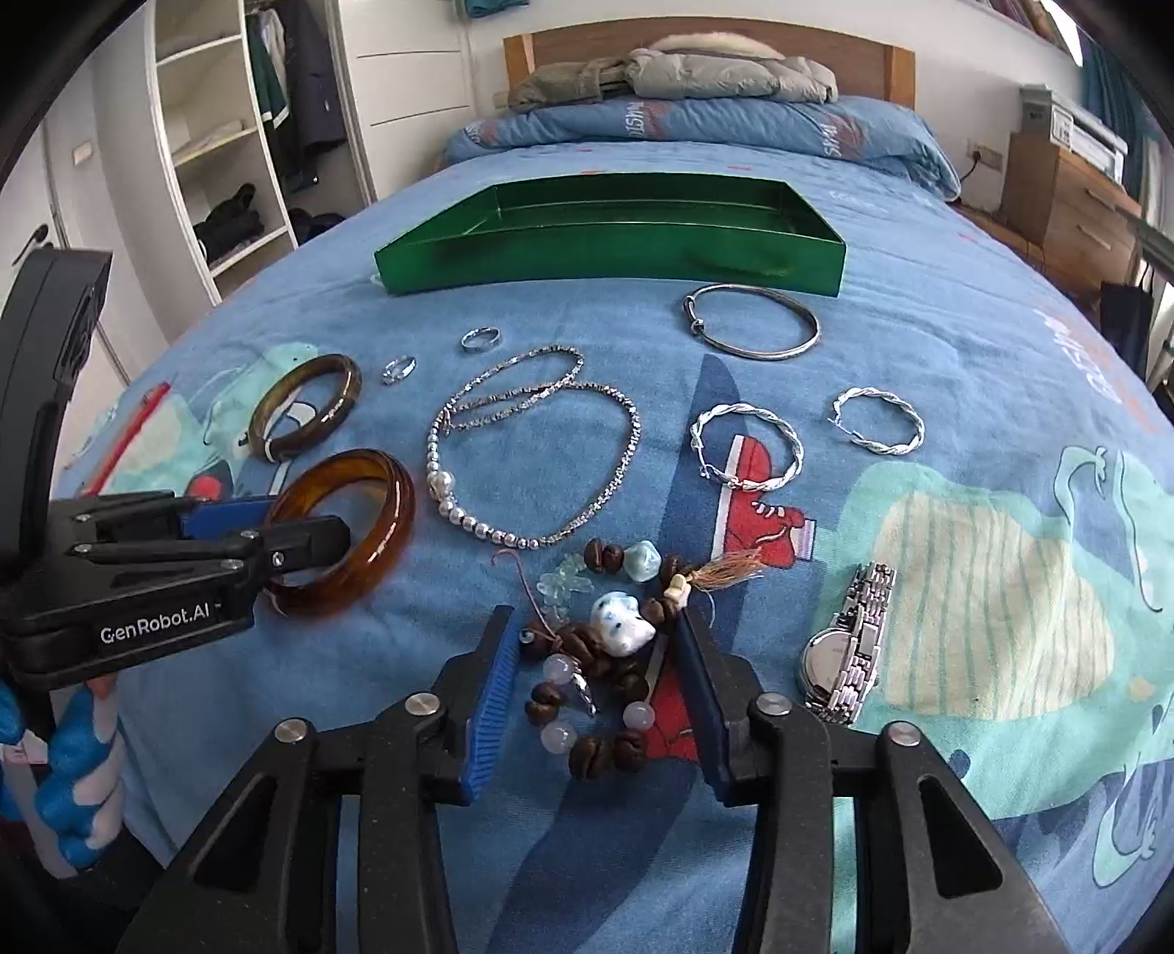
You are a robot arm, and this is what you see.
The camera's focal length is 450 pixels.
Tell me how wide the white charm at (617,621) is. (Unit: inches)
Edge to edge, the white charm at (617,621) spans 0.4 inches.
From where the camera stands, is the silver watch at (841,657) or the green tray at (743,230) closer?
Weighing the silver watch at (841,657) against the green tray at (743,230) for camera distance, the nearer is the silver watch.
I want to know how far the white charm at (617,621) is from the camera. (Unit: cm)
The range from the camera to the white charm at (617,621) is 10.6 centimetres.
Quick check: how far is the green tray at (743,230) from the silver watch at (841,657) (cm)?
As the crow flies, the green tray at (743,230) to the silver watch at (841,657) is 21.1 centimetres.
